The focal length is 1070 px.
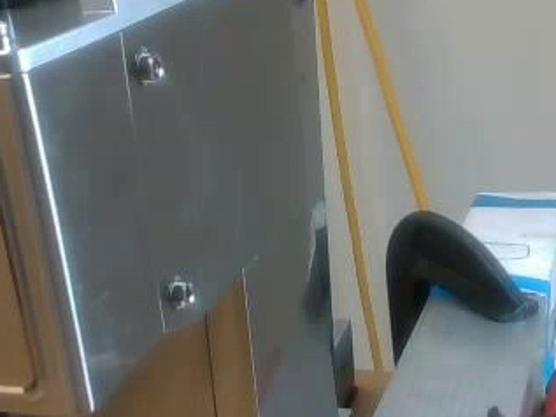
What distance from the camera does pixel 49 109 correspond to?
270 mm

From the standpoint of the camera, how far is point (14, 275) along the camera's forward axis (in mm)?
278

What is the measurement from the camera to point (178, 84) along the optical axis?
0.334 metres

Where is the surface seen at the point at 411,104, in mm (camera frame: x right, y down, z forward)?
(159, -124, 1287)

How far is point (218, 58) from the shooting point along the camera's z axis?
36.3 centimetres

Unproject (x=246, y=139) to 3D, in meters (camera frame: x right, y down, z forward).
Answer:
(-0.011, -0.025, 0.388)

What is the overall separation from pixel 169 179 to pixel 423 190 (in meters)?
0.993

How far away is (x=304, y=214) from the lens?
0.455m

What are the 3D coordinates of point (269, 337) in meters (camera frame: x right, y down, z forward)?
(-0.004, 0.051, 0.419)

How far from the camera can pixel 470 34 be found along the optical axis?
1232 mm

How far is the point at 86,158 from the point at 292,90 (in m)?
0.162

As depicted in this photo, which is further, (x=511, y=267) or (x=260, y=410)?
(x=511, y=267)

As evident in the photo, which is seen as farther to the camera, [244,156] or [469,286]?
[469,286]

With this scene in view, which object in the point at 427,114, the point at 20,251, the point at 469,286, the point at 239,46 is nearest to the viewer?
the point at 20,251

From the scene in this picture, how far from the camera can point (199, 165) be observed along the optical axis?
0.350 m

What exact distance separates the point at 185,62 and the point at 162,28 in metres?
0.017

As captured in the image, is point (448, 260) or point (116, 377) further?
point (448, 260)

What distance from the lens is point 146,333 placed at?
0.318 metres

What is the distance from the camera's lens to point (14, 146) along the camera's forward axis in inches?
10.44

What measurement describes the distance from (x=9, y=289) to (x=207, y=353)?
0.136 m

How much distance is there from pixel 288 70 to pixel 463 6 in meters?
0.837

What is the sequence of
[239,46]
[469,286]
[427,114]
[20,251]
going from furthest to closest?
[427,114], [469,286], [239,46], [20,251]

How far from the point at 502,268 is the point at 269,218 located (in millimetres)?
320
